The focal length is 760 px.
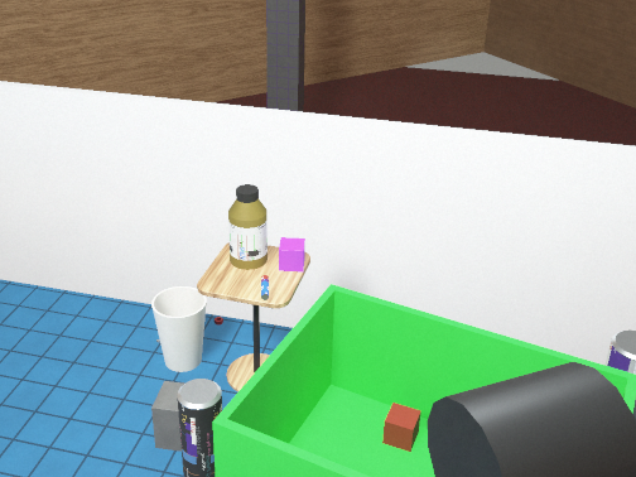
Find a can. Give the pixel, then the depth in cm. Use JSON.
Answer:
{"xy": [198, 428], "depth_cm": 91.2}

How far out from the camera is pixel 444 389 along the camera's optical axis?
1.04 meters

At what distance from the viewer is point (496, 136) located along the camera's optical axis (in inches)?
53.63

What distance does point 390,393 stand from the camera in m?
1.08

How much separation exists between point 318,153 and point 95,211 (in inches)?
21.08

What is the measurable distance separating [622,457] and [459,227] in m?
1.00

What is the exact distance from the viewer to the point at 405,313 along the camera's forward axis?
1.01m

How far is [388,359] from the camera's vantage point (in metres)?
1.06

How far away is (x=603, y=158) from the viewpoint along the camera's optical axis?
133.9 cm

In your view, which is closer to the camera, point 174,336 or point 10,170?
point 174,336

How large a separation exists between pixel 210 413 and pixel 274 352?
10.4 centimetres

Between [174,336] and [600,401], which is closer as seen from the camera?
[600,401]

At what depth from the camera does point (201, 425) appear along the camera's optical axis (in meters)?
0.91

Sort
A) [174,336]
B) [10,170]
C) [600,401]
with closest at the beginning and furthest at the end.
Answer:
[600,401] → [174,336] → [10,170]

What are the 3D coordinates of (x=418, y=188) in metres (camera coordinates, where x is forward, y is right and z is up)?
(1.447, 0.191, 0.095)

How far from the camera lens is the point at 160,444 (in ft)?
3.32

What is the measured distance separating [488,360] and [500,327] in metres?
0.60

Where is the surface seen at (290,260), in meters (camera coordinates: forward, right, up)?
(1.039, -0.037, -0.030)
